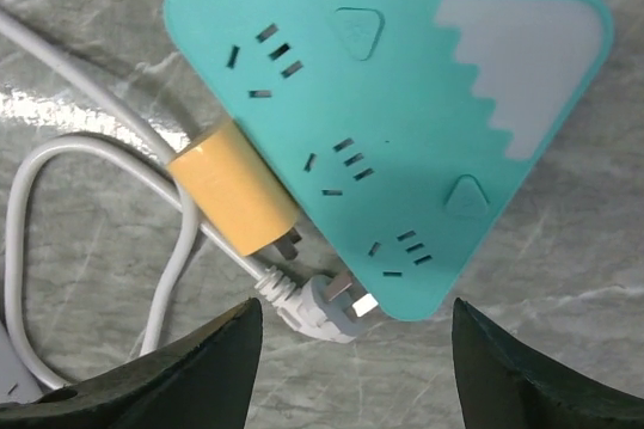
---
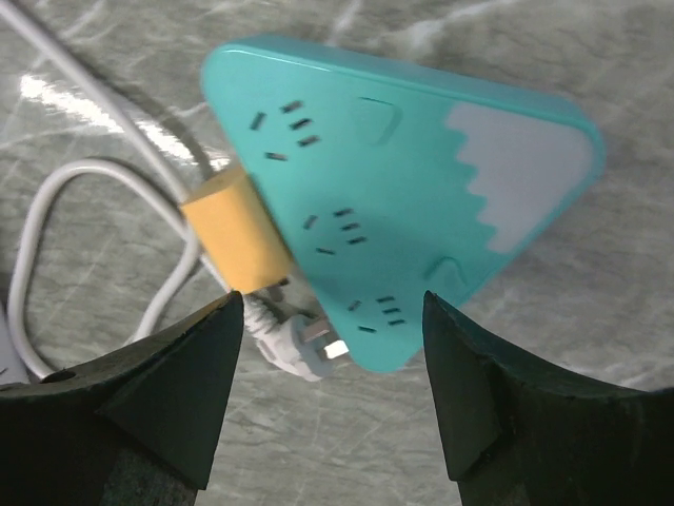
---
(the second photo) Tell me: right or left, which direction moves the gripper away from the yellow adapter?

right

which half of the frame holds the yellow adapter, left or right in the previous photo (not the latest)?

left

